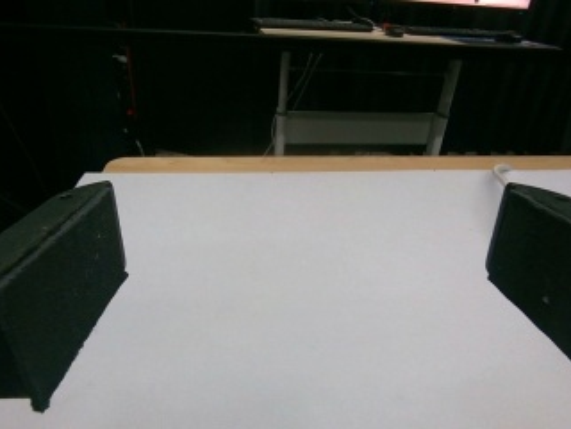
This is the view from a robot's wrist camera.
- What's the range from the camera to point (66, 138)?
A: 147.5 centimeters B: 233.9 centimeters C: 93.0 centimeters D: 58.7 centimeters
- A: 147.5 centimeters
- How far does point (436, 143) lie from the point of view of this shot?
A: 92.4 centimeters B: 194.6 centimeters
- B: 194.6 centimeters
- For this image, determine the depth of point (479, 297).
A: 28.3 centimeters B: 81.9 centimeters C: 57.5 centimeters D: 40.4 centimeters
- A: 28.3 centimeters
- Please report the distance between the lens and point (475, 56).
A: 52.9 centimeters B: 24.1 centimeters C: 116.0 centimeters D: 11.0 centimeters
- C: 116.0 centimeters
